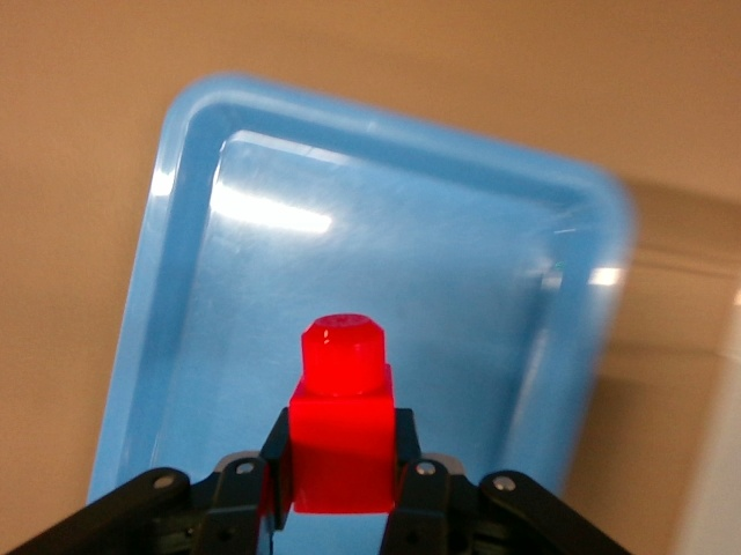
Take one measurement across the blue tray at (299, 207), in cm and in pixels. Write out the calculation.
Real size ≈ 26.4 cm
Edge pixels: (131, 281), (593, 376)
Apparent size = √((593 - 131)² + (376 - 281)²) = 472 px
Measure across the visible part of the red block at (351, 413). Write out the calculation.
Real size ≈ 3.1 cm
Edge pixels: (290, 413), (394, 413)
Apparent size = 394 - 290 = 104 px
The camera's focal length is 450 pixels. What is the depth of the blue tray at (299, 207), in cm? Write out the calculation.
Distance = focal length · real size / apparent size = 450 · 26.4 / 472 = 25.2 cm
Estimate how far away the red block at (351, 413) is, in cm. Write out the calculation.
Distance = focal length · real size / apparent size = 450 · 3.1 / 104 = 13.4 cm
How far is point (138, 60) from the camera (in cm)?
26.0
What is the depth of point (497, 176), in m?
0.254
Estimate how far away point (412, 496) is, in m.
0.105
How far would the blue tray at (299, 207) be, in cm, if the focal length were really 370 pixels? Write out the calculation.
Distance = focal length · real size / apparent size = 370 · 26.4 / 472 = 20.7 cm
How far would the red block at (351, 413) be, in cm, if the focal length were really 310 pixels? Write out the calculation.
Distance = focal length · real size / apparent size = 310 · 3.1 / 104 = 9.2 cm
